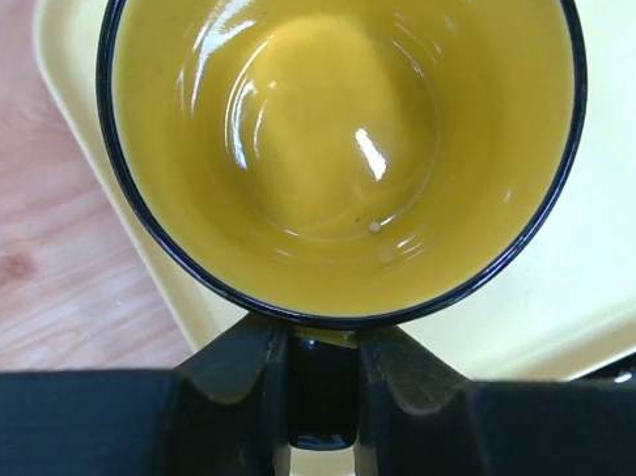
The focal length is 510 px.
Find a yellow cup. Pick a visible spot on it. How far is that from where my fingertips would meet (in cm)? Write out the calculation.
Where the fingertips would meet: pixel (324, 293), depth ≈ 14.9 cm
Yellow cup: pixel (343, 93), depth ≈ 13.3 cm
Forward = object depth - fingertip depth = 13.3 - 14.9 = -1.6 cm
Right of the fingertips ≈ 0.5 cm
Down from the fingertips ≈ -5.4 cm
Straight-line distance = sqrt(forward^2 + right^2 + down^2) = sqrt((-1.6)^2 + 0.5^2 + (-5.4)^2) = 5.7 cm
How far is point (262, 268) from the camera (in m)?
0.11
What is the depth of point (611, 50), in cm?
18.9
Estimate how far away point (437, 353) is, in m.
0.20
